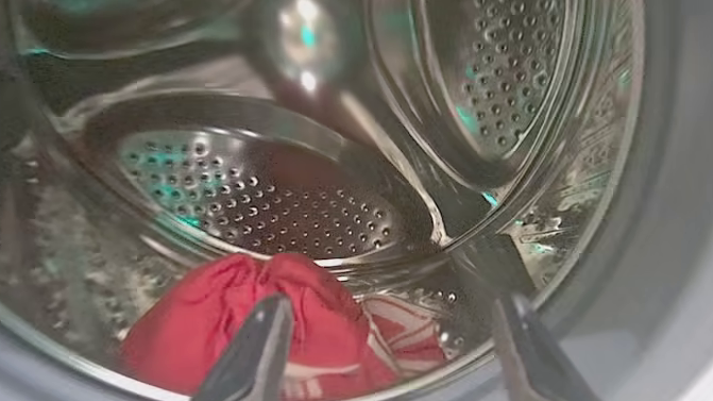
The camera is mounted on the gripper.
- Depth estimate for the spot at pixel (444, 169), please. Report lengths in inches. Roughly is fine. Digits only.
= 20
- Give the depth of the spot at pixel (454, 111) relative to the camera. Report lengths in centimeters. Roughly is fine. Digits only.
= 49
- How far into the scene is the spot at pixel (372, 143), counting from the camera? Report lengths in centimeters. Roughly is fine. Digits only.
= 51
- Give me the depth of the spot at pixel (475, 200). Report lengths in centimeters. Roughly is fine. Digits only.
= 52
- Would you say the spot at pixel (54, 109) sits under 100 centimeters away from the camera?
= yes
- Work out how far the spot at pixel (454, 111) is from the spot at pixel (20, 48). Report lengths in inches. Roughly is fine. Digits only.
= 15
